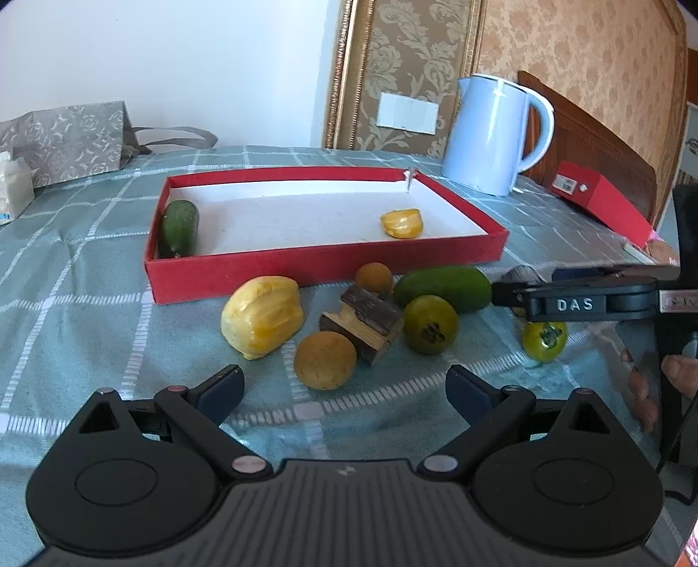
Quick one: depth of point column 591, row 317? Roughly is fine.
15 centimetres
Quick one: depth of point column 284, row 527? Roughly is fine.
4 centimetres
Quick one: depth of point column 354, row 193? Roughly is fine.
40 centimetres
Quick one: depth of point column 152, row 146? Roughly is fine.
54 centimetres
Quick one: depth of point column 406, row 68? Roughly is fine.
67 centimetres
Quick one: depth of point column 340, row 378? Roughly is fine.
15 centimetres
